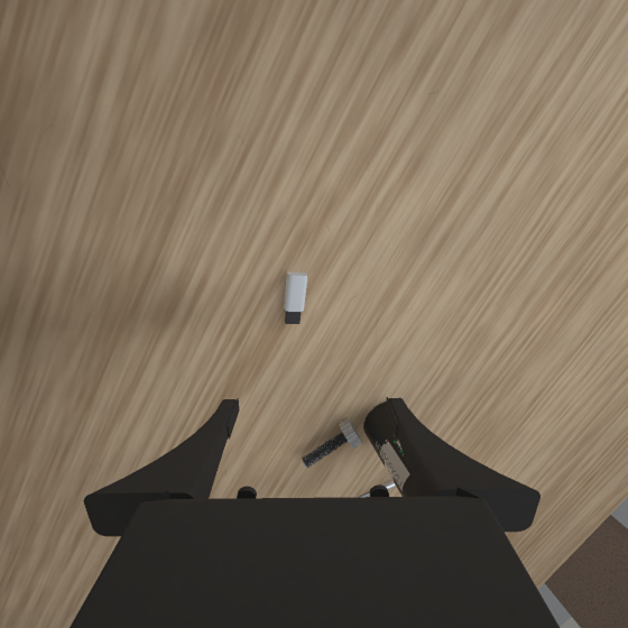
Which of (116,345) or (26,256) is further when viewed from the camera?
(116,345)

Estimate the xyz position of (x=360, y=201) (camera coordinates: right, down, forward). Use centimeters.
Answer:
(3.6, -8.6, 24.1)

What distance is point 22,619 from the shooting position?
30.8 cm

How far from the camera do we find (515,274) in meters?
0.313

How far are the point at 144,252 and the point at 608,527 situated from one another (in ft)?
6.693

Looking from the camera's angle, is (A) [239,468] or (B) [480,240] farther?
(A) [239,468]

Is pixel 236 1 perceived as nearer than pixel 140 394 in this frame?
Yes

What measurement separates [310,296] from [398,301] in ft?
0.277

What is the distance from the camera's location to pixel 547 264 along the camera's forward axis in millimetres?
320

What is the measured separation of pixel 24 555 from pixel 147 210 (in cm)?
32.9

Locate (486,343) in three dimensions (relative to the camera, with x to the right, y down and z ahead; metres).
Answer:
(0.186, 0.032, 0.339)

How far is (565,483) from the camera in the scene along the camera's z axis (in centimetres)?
51.9

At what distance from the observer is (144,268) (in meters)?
0.217

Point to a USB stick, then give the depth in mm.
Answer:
(295, 296), 245 mm

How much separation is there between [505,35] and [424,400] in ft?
1.047

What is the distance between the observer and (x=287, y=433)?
0.310m

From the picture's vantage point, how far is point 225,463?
0.996ft

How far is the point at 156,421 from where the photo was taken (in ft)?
0.870

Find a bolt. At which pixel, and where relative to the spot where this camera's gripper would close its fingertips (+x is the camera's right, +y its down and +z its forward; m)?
(334, 443), offset (0.021, 0.087, 0.169)
